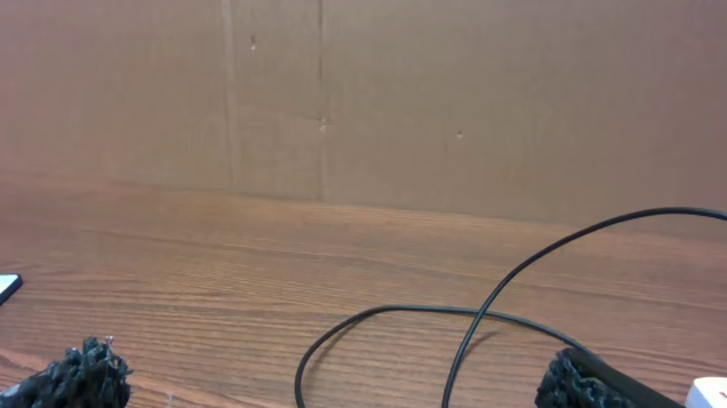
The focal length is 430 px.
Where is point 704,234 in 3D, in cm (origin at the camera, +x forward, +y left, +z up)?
(57.6, -44.1, -3.9)

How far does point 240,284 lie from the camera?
17.71 inches

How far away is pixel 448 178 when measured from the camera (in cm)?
61.3

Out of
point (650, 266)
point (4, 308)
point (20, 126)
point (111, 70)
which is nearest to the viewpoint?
point (4, 308)

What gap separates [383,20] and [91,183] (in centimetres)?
55.2

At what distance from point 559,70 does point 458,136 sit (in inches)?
5.63

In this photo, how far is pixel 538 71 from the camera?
545 mm

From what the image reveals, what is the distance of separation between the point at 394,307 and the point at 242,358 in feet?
0.490

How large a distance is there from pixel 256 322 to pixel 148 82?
447 millimetres

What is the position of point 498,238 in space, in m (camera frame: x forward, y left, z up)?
(0.560, -0.171, -0.043)

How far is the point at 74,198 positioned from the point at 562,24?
72.8 cm

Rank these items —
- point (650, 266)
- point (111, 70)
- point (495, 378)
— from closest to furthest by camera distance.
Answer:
1. point (495, 378)
2. point (650, 266)
3. point (111, 70)

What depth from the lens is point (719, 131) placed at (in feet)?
1.750

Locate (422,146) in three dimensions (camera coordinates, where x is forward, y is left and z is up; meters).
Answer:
(0.604, -0.080, 0.080)

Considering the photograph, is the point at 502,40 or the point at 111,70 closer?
the point at 502,40

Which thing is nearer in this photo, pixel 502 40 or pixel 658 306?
pixel 658 306

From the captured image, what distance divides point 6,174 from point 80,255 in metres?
0.420

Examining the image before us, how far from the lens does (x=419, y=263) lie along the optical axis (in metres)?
0.499

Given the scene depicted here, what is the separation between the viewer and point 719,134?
534 mm

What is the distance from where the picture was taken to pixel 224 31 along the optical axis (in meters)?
0.596

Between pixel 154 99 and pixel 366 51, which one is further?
pixel 154 99

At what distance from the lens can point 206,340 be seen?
1.216ft

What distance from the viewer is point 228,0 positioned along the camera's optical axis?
0.580 meters
